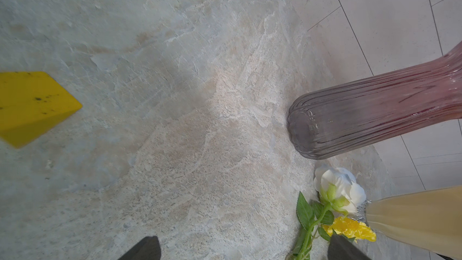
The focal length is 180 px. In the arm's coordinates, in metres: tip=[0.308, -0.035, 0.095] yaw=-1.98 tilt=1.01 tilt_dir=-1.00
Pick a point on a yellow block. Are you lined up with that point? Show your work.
Yellow block: at (31, 103)
Going straight down, the gripper lands at: (178, 225)
Gap right in the picture ≈ -0.098 m
Gap up in the picture ≈ 0.068 m
Picture right, in the arm's axes = (cos(yaw), sin(yaw)) = (cos(-1.98), sin(-1.98)) = (-0.398, -0.917)
Picture up, in the arm's axes = (-sin(yaw), cos(yaw)) = (0.917, -0.398)
Move = gap right × picture right + gap up × picture up = -0.098 × (-0.398, -0.917) + 0.068 × (0.917, -0.398) = (0.101, 0.063) m
Goal = tip + move = (0.308, -0.035) + (0.101, 0.063) = (0.409, 0.028) m
Length of the move = √(0.101² + 0.063²) = 0.119 m
Lined up (within 0.02 m)? 0.119 ≥ 0.02, so no
